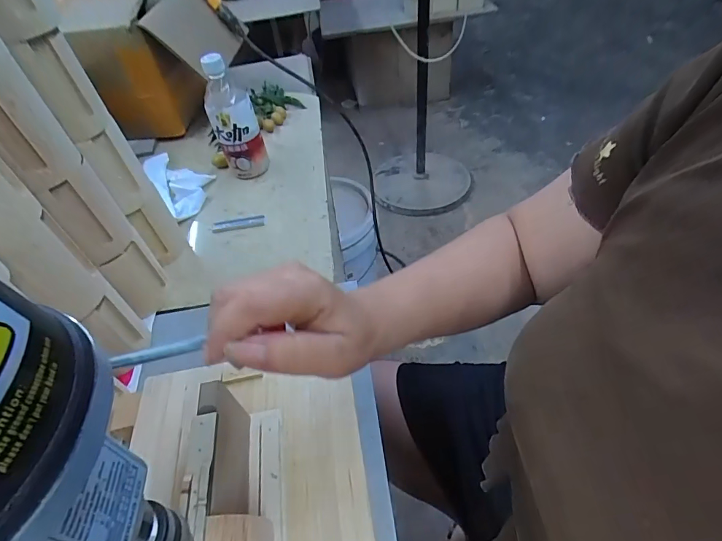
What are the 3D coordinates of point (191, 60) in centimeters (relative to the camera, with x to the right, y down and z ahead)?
(-38.2, -47.3, 93.3)

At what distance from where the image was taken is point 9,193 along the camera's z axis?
33.1cm

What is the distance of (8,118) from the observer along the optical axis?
0.34 metres

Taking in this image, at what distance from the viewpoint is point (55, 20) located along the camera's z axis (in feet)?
2.33

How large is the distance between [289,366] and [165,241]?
1.434 feet

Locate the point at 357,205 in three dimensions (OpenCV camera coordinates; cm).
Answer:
(-0.9, -17.5, 110.8)

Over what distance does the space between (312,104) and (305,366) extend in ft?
2.39

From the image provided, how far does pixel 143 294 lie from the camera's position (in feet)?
1.64

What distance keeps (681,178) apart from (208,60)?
0.57 m

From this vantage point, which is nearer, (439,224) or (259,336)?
(259,336)

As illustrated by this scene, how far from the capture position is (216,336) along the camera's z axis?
0.643 feet

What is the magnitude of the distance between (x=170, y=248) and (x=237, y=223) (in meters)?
0.10

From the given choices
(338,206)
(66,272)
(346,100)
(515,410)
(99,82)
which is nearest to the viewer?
(515,410)

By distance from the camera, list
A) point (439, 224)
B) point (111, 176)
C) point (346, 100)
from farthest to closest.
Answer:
point (346, 100)
point (439, 224)
point (111, 176)

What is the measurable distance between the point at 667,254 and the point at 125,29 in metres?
0.79

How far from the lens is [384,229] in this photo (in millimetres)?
1519

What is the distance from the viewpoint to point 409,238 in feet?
4.96

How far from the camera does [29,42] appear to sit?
1.217 feet

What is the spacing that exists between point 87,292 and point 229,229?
9.15 inches

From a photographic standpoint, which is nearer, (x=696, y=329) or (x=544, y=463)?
(x=696, y=329)

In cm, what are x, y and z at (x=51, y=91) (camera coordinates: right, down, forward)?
(-29.4, -17.0, 39.3)

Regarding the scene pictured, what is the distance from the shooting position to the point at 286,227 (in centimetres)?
61.7

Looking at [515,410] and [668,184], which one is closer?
[668,184]
